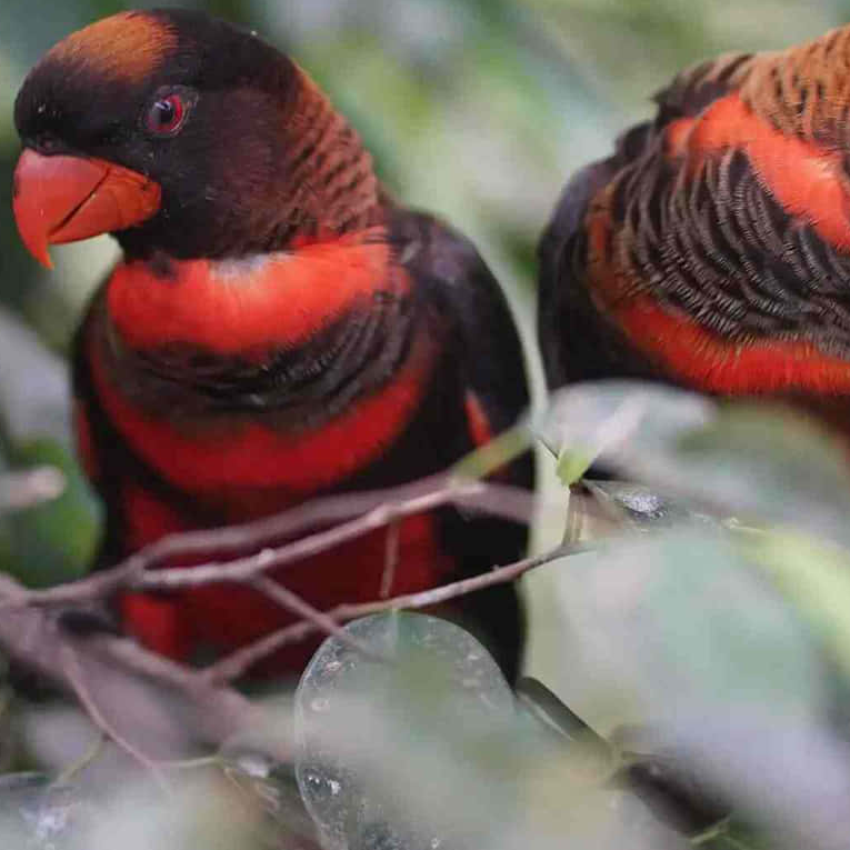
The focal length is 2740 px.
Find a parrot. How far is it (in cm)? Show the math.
Pixel: (263, 330)
Endpoints: (110, 17), (507, 669)
Size in pixels = sqrt((507 - 110)^2 + (669 - 17)^2) = 763 px
Real size: about 17.5 cm
Depth = focal length * real size / size in pixels = 2740 * 17.5 / 763 = 62.8 cm
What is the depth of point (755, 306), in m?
0.607
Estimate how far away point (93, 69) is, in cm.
57.9
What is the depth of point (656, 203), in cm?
63.0
